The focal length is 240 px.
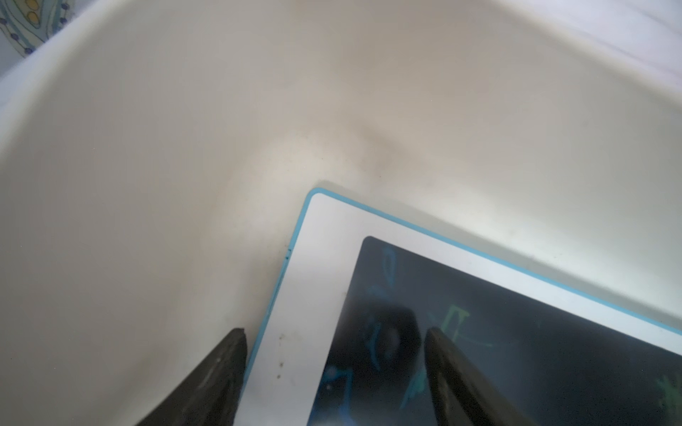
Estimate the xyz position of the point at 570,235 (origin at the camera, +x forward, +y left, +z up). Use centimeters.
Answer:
(12.5, -12.2, -1.4)

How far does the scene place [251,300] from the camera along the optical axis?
0.101m

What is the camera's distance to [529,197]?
124mm

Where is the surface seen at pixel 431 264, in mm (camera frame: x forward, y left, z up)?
(106, -41, -23)

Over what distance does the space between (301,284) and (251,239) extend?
0.094ft

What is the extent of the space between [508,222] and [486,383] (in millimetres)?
81

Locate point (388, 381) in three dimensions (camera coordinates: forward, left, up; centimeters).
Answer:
(9.9, -2.1, -6.8)

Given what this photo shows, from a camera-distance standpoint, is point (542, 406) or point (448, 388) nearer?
point (448, 388)

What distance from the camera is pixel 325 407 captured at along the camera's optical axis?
0.096m

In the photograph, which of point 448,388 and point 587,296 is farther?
point 587,296

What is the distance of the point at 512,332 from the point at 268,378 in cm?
10.7

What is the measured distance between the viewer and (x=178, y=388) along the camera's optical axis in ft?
0.215

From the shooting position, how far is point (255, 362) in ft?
0.310

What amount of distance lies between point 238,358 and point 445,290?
0.288 ft

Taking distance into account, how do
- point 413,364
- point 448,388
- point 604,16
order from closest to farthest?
point 448,388, point 413,364, point 604,16

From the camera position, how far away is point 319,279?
10.0 cm

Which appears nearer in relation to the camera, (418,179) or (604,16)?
(418,179)

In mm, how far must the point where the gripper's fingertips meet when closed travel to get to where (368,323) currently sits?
14

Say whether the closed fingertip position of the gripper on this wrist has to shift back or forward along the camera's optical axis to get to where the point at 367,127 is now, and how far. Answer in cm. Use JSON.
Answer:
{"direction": "forward", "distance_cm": 2.1}

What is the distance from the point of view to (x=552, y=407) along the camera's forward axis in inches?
4.19

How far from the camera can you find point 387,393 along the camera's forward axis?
9.9cm

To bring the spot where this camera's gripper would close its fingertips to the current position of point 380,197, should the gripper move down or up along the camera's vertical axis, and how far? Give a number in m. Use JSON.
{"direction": "up", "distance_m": 0.055}

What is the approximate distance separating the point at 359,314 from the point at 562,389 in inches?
3.90

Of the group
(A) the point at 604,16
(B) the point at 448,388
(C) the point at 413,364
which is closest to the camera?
(B) the point at 448,388

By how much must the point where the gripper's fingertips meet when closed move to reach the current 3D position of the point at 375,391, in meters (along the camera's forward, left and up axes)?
(0.003, -0.015, -0.020)

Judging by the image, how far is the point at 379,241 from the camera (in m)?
0.104
